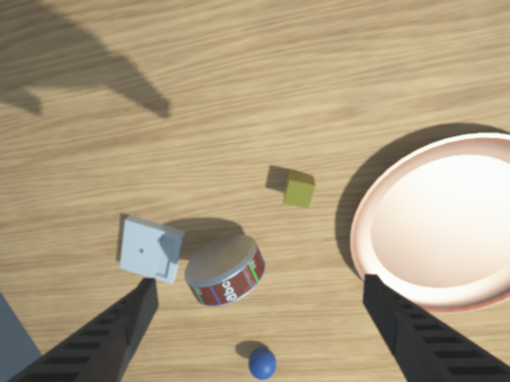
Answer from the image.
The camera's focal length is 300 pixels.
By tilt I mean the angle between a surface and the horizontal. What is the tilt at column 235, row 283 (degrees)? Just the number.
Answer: 30
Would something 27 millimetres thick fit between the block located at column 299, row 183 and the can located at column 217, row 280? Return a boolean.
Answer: True
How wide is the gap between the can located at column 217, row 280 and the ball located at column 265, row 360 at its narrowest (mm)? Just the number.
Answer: 145
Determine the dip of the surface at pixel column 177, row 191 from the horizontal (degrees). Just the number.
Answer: 0
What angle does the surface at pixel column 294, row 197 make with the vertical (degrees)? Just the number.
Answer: 90
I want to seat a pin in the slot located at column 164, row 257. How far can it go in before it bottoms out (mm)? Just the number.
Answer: 5
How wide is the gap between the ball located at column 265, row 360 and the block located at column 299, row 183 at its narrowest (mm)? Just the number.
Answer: 233
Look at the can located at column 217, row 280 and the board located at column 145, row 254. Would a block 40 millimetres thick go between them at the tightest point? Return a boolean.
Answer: False
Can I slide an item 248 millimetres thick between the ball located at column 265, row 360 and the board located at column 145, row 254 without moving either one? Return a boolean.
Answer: False
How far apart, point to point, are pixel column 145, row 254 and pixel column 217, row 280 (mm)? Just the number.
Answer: 131
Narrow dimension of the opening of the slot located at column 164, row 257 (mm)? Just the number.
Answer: 17
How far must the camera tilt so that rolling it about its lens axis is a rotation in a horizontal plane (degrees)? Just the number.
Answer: 24
